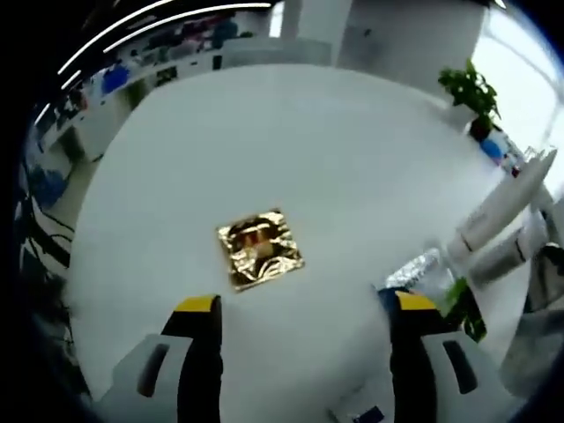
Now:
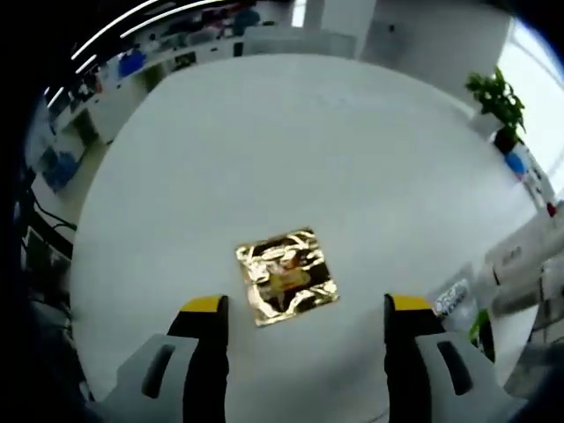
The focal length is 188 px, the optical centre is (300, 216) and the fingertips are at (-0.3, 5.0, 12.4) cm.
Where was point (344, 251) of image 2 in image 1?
[309, 231]
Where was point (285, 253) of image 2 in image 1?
[257, 229]
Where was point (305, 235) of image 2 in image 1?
[274, 215]
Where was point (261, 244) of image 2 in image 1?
[237, 224]
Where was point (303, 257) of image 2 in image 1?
[272, 232]
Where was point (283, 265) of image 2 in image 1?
[255, 239]
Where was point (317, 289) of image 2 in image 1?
[284, 257]
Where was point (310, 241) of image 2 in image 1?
[279, 218]
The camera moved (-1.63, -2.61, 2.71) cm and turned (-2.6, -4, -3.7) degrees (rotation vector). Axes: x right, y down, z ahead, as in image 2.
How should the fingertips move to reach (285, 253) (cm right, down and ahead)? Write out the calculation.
In image 1: (257, 229)
Lens distortion: small
Without the rotation = (257, 229) rotated by (2.6, 4, 3.7) degrees = (270, 218)
Disparity in y = 218 − 253 = -35 px
Pixels from centre = 218 − 216 = 2 px
Depth = (focal length × move down − pixels from centre × move ahead) / disparity = (188 × (-2.61) − 2 × 2.71) / (-35) = (-490.68 − 5.42) / (-35) = -496.1 / (-35) = 14.2 cm
Right of the camera = (x − centre x) × depth / focal length = (285 − 300) × 14.2 / 188 = -1.1 cm
Down from the camera = (y − centre y) × depth / focal length = (253 − 216) × 14.2 / 188 = 2.8 cm
Offset = (right, down, depth) − fingertips = (-1.1, 2.8, 14.2) − (-0.3, 5.0, 12.4) = (-0.8, -2.2, 1.8) cm
Between the fingers? no
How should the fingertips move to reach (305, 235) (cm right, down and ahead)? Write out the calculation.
In image 1: (274, 215)
Lens distortion: small
Without the rotation = (274, 215) rotated by (2.6, 4, 3.7) degrees = (288, 205)
Disparity in y = 205 − 235 = -30 px
Pixels from centre = 205 − 216 = -11 px
Depth = (focal length × move down − pixels from centre × move ahead) / disparity = (188 × (-2.61) − (-11) × 2.71) / (-30) = (-490.68 − (-29.81)) / (-30) = -460.87 / (-30) = 15.4 cm
Right of the camera = (x − centre x) × depth / focal length = (305 − 300) × 15.4 / 188 = 0.4 cm
Down from the camera = (y − centre y) × depth / focal length = (235 − 216) × 15.4 / 188 = 1.6 cm
Offset = (right, down, depth) − fingertips = (0.4, 1.6, 15.4) − (-0.3, 5.0, 12.4) = (0.7, -3.4, 3.0) cm
Between the fingers? no
